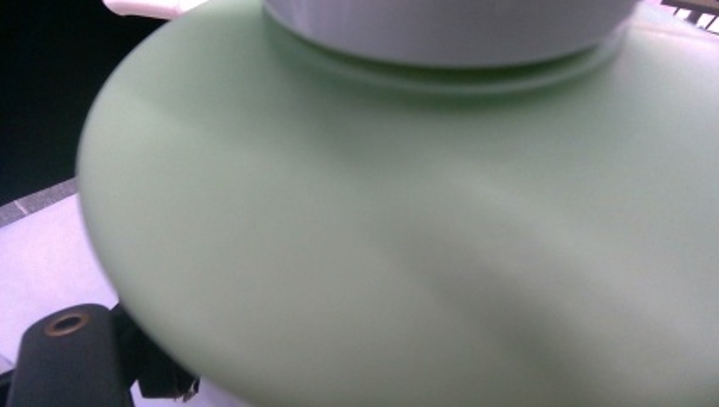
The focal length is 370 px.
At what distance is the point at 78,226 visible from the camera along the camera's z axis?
0.363 metres

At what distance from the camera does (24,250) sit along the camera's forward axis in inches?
13.44

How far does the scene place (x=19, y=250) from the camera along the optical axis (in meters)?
0.341

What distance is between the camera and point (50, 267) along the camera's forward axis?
1.080 ft

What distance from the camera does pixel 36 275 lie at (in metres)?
0.323

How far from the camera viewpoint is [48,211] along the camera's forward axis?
37.5 cm
